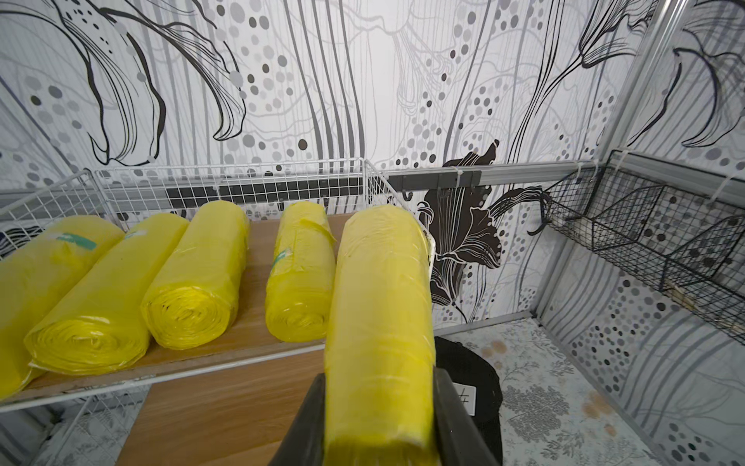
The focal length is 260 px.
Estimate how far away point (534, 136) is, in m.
0.523
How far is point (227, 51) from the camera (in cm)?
34.6
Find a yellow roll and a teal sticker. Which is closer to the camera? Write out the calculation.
Yellow roll: at (378, 363), depth ~ 7.9 cm
Teal sticker: at (81, 241), depth ~ 20.4 cm
Depths: 7.9 < 20.4
Closer: yellow roll
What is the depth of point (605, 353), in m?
0.629
